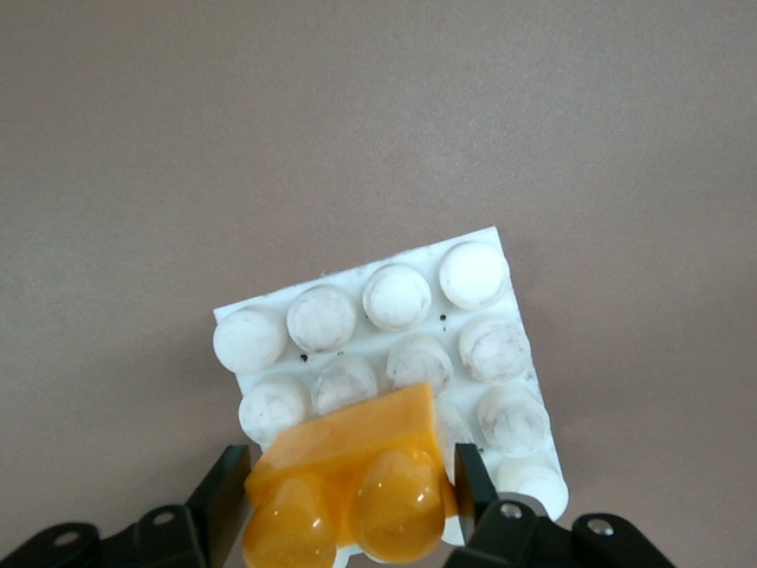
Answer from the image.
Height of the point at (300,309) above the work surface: 2.2 cm
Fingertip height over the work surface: 4.0 cm
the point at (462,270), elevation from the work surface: 2.6 cm
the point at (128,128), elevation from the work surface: 0.0 cm
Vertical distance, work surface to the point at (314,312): 2.3 cm
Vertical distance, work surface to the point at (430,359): 2.5 cm
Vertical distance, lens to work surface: 19.5 cm
